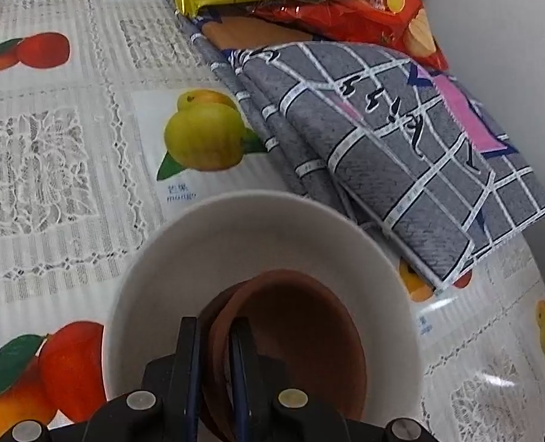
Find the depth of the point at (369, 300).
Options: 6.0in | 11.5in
6.0in

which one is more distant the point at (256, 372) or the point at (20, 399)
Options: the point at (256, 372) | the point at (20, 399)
the point at (20, 399)

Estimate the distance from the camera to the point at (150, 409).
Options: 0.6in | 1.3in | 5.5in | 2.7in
2.7in

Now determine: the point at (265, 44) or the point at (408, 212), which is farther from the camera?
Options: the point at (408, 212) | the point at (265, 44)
the point at (265, 44)

